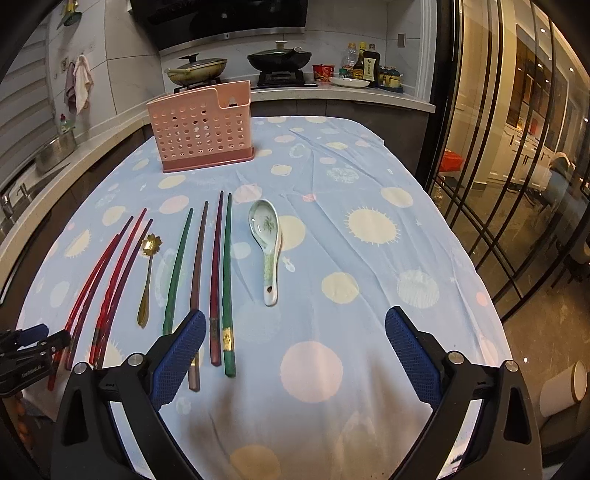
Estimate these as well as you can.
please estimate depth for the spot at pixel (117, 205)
roughly 0.307 m

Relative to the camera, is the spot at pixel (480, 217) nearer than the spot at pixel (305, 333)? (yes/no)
no

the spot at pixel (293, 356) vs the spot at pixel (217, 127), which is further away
the spot at pixel (217, 127)

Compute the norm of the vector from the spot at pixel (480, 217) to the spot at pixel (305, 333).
roughly 0.965 m

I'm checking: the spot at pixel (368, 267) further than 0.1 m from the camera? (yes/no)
yes

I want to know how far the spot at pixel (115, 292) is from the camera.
roughly 0.190 m

